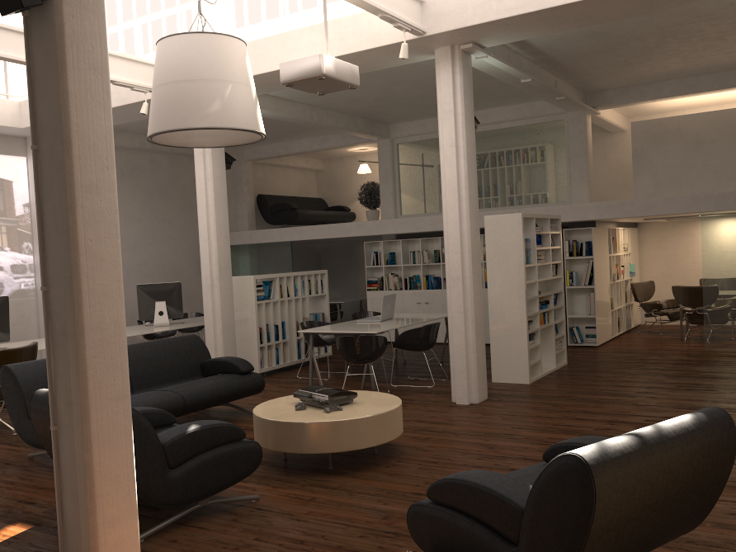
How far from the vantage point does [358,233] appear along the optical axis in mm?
17595

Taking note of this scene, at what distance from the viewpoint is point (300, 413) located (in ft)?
24.8

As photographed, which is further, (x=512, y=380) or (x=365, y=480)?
(x=512, y=380)

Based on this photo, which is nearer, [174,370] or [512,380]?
[174,370]

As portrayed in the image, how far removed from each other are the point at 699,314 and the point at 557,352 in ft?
14.1

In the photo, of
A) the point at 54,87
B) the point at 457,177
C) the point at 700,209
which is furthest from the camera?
the point at 700,209

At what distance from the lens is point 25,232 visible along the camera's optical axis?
15205 millimetres

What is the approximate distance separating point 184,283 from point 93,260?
14.3 m

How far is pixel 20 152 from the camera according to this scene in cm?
1516

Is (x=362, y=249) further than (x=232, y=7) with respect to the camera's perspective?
Yes

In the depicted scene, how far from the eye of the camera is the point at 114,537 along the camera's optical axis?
4.98 meters

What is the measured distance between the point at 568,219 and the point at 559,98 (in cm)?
253

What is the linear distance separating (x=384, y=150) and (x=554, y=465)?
15.0 m

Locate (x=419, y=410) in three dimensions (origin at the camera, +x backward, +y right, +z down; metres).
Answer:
(-10.06, 0.71, 1.85)

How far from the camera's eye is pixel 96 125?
4.96m

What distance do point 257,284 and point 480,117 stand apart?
676cm

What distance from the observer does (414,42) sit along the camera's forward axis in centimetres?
988

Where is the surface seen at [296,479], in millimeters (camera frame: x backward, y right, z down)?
(-7192, -703, 2007)

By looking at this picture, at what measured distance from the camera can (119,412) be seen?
16.6ft

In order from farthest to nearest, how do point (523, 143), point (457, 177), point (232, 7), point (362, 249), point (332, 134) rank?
point (362, 249)
point (332, 134)
point (523, 143)
point (232, 7)
point (457, 177)

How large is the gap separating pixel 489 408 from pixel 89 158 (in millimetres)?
6658

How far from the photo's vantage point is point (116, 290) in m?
5.06

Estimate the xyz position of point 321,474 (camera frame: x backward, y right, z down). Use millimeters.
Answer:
(-7313, -467, 1991)
